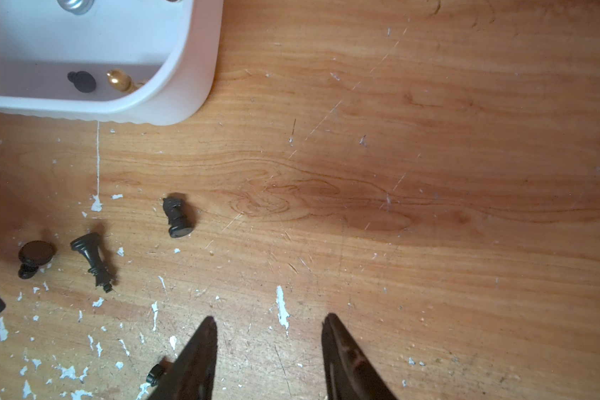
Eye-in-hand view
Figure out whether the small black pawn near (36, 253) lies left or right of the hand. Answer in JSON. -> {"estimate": "left"}
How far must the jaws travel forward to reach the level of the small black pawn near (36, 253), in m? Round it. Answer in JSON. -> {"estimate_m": 0.09}
